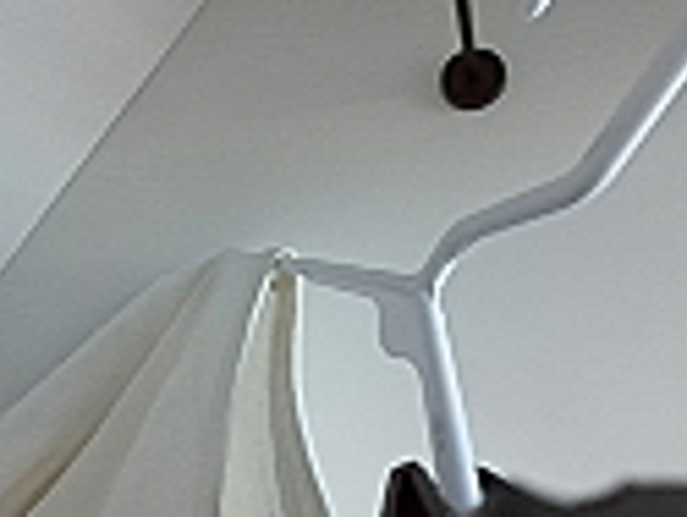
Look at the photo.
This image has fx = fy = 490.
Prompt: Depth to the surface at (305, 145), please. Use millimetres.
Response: 344mm

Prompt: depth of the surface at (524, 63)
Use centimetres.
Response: 32.2cm

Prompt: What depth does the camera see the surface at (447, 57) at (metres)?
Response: 0.330m

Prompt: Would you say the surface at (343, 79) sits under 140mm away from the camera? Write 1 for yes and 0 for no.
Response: 0

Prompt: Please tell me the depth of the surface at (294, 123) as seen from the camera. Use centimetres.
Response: 34.6cm

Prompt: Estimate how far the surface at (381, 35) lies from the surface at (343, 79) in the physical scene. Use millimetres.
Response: 41mm

